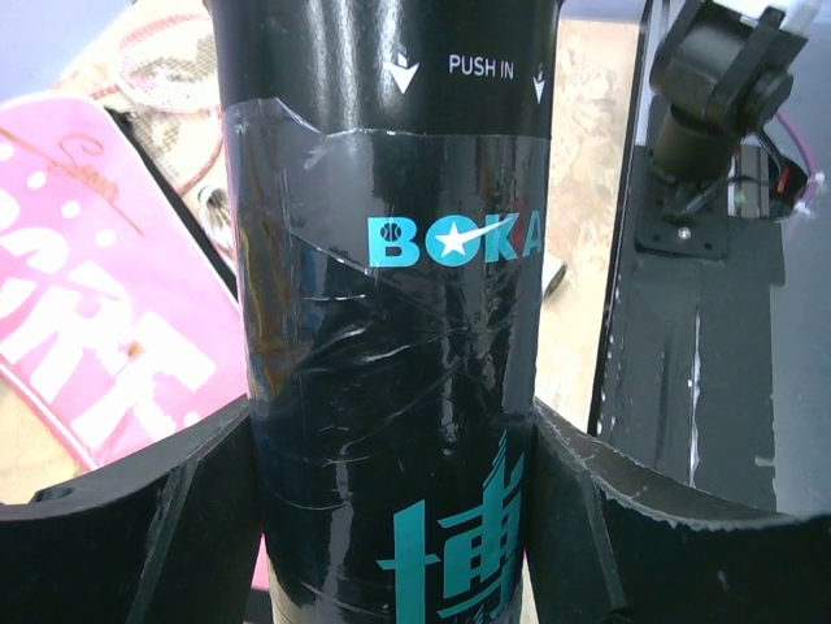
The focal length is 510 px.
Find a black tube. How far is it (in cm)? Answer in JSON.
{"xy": [391, 326], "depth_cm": 8.0}
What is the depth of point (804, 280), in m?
0.388
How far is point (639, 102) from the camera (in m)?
0.521
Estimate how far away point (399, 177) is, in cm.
7.5
